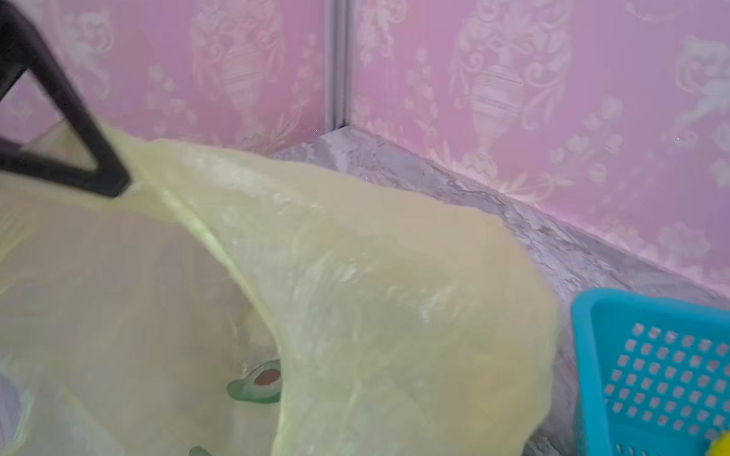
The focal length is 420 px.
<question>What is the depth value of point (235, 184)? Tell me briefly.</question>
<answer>About 19.3 centimetres.</answer>
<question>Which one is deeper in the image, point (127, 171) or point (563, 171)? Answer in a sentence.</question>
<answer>Point (563, 171) is deeper.</answer>
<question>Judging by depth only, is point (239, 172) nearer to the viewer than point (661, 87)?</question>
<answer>Yes</answer>
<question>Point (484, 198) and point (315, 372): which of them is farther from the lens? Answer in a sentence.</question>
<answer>The farther one is point (484, 198).</answer>
